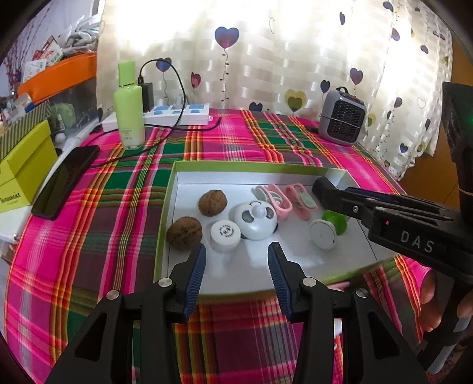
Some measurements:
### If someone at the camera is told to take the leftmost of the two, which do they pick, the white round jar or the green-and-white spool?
the white round jar

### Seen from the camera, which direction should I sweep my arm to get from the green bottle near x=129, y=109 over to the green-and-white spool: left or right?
right

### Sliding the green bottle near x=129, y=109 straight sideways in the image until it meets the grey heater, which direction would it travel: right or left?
right

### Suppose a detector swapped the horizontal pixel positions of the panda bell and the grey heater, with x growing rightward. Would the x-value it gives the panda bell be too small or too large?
too large

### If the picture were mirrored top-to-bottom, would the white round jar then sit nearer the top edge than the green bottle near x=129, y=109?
yes

